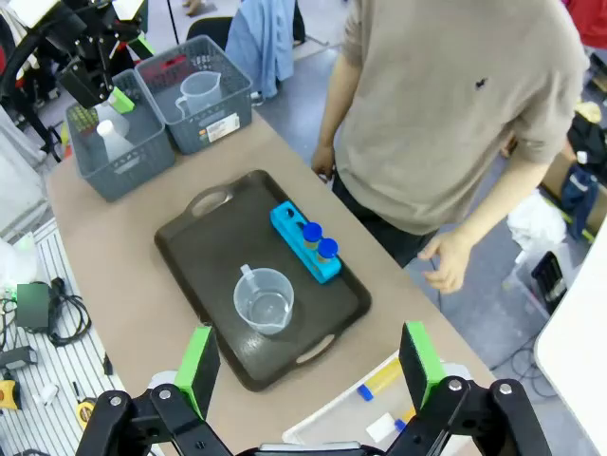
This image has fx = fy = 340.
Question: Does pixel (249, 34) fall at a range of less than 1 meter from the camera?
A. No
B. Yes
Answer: A.

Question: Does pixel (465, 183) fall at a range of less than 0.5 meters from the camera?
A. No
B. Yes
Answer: A.

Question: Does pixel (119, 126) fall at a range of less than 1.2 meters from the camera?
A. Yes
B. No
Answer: A.

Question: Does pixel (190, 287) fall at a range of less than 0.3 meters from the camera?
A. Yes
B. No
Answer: B.

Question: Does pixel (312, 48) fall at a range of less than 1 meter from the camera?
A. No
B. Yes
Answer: A.

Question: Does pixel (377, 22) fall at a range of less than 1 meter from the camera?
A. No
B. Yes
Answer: B.

